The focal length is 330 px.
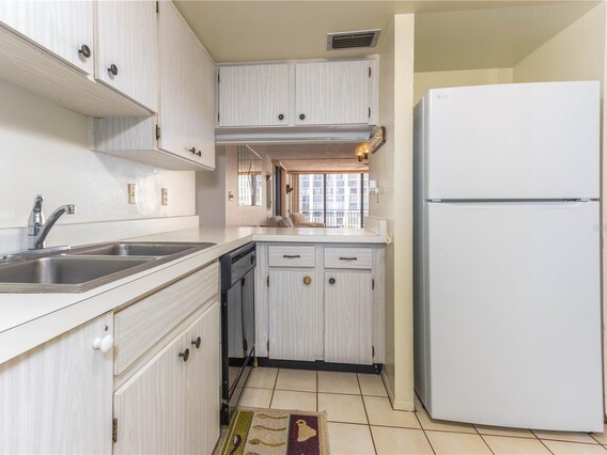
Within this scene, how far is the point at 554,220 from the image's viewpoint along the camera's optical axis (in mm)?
1540

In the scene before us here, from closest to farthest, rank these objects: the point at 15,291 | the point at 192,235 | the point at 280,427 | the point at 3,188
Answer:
the point at 15,291
the point at 3,188
the point at 280,427
the point at 192,235

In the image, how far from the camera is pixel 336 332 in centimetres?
209

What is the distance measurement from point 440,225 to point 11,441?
1602 millimetres

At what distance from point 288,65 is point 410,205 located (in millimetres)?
1269

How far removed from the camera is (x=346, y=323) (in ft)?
6.82

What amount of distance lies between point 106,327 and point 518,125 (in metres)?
1.77

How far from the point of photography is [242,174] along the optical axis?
383 cm

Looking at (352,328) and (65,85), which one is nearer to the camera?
(65,85)

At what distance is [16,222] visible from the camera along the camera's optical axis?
3.40 feet

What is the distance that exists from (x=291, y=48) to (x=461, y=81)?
51.1 inches

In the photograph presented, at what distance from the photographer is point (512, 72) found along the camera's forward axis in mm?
2419

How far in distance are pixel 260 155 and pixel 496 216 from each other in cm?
434

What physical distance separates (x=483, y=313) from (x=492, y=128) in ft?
2.82

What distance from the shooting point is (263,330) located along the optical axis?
2125mm

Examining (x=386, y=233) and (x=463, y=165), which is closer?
(x=463, y=165)

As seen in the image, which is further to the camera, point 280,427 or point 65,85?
point 280,427

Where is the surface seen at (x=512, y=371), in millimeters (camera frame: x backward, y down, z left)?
(-1566, 667, -966)

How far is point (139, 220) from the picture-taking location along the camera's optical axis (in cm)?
175

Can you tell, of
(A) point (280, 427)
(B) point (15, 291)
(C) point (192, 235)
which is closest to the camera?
(B) point (15, 291)

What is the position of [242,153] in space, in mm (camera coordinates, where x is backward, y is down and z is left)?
(-3779, -861, 718)

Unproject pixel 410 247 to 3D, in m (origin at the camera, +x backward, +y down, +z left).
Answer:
(-1.77, 0.11, -0.57)

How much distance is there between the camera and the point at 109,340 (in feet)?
2.04
